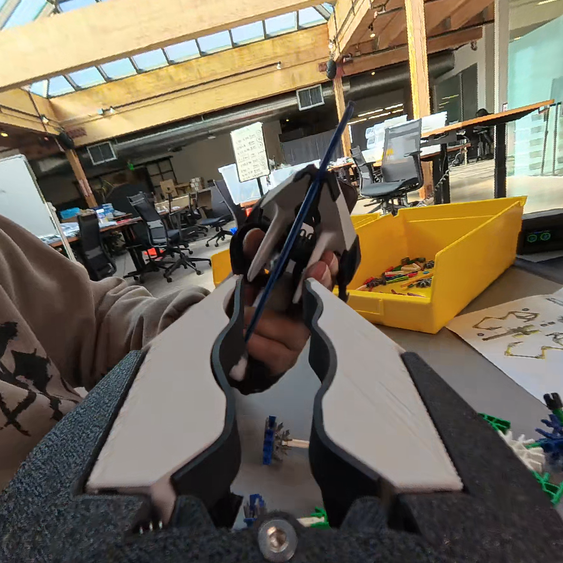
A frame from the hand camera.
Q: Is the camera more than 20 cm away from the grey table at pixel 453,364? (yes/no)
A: yes
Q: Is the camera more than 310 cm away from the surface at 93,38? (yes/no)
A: yes
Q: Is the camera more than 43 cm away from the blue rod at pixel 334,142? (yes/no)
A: no
